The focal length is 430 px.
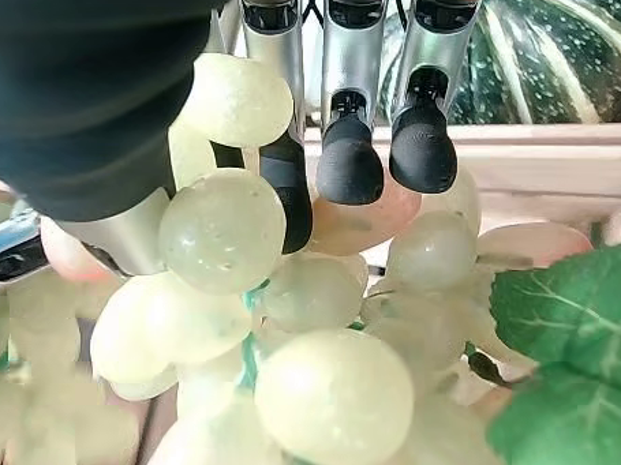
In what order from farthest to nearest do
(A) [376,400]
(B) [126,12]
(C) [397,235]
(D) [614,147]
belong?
(D) [614,147] → (C) [397,235] → (A) [376,400] → (B) [126,12]

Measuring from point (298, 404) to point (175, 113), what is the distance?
0.063 metres

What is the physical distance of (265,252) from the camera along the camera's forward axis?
88mm

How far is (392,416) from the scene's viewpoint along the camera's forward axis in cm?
9.1

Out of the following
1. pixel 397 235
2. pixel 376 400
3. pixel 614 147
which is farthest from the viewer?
pixel 614 147

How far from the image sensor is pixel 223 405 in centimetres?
10.1

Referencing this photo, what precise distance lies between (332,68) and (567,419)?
0.344 ft

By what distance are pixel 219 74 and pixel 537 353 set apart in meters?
0.104

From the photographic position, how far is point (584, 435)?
0.100 meters

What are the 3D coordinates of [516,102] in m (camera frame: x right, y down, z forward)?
(0.144, -0.091, 0.302)

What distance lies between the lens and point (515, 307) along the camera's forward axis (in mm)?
111

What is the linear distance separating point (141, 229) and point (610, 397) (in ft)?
0.339

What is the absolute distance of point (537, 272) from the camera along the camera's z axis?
0.373 ft

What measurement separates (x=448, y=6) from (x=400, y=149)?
34mm

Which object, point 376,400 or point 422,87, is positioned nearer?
point 376,400

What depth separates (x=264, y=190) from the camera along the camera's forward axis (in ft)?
0.290

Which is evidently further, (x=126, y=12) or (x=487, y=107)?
(x=487, y=107)

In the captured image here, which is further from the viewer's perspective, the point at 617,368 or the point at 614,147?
the point at 614,147

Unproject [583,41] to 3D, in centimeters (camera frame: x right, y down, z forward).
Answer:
(17.6, -12.4, 27.9)

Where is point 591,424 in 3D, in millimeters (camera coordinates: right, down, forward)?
(64, 44, 98)

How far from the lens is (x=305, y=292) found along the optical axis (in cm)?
11.0

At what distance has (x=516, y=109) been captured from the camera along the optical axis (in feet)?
0.994
